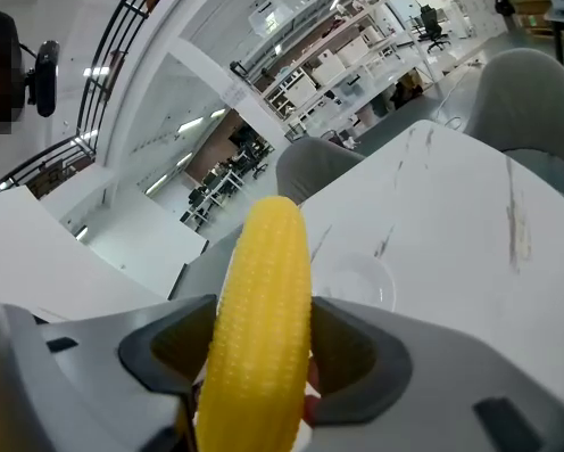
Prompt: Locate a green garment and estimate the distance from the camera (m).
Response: This photo doesn't show any green garment.

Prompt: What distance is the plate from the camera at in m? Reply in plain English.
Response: The range from the camera to the plate is 0.24 m.

